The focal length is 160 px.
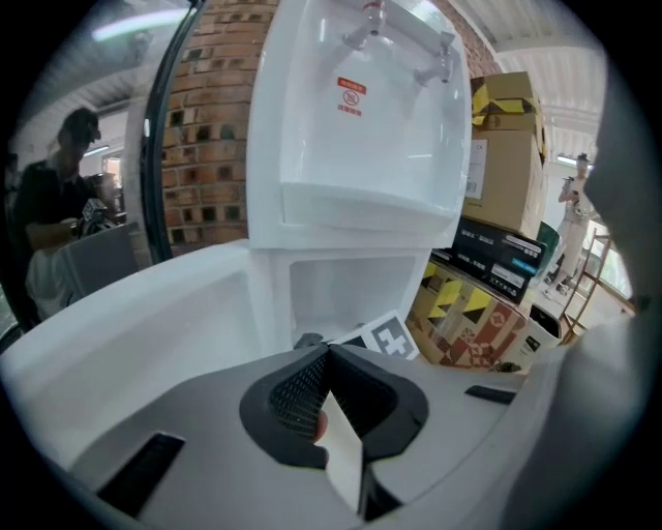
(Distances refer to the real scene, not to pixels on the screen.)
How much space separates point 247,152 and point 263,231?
6.4 cm

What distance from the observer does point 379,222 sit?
139 millimetres

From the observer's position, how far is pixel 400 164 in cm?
17.8

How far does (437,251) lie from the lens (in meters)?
0.484

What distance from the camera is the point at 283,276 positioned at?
18.1 cm

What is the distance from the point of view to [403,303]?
30.9 centimetres

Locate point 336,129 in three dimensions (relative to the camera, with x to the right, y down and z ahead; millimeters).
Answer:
(6, -138, 133)

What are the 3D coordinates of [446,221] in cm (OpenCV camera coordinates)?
(14.4, -5.2, 16.6)

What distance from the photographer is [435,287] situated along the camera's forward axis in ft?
1.357

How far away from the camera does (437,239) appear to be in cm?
20.0

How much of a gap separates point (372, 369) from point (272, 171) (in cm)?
14.7

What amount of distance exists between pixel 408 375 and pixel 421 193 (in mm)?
239

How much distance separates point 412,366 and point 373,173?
19.4 centimetres

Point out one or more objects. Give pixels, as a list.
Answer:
- open door (133, 310)

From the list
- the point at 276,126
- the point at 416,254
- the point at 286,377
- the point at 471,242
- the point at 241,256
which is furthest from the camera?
the point at 471,242

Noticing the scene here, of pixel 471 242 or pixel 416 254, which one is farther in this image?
pixel 471 242

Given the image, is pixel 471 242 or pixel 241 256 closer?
pixel 241 256

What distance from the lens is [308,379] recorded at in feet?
0.248
